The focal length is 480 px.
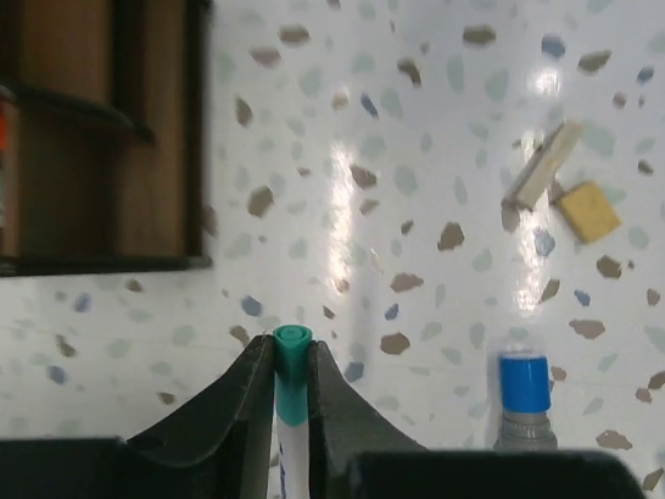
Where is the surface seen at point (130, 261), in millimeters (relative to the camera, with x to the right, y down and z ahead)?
(-107, 6, 247)

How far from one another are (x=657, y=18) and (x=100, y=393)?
439 millimetres

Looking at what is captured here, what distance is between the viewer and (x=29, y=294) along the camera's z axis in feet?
1.114

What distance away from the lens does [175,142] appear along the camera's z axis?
283 mm

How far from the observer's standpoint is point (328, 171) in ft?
1.042

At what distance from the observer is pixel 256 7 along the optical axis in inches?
12.77

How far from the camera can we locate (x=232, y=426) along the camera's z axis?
0.258 feet

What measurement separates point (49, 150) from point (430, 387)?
0.844 feet

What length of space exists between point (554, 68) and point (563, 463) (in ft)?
1.059

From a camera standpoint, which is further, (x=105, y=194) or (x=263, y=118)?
(x=263, y=118)

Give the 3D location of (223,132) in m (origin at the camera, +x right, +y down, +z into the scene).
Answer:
(-0.075, -0.080, 0.326)

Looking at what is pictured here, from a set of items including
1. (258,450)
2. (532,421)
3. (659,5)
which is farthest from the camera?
(659,5)

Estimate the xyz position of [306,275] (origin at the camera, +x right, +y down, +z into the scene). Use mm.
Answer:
(-18, 17, 318)

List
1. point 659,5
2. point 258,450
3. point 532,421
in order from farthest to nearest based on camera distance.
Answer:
point 659,5, point 532,421, point 258,450

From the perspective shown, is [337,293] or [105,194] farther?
[337,293]

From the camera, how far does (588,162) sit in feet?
0.984

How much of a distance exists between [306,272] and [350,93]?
0.121 m

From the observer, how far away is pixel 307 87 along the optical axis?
0.320 metres

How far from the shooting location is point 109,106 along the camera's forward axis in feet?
0.797

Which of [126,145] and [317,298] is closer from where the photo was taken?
[126,145]

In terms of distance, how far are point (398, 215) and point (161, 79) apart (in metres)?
0.168

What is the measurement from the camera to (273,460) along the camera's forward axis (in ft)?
1.044

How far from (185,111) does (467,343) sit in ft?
0.753
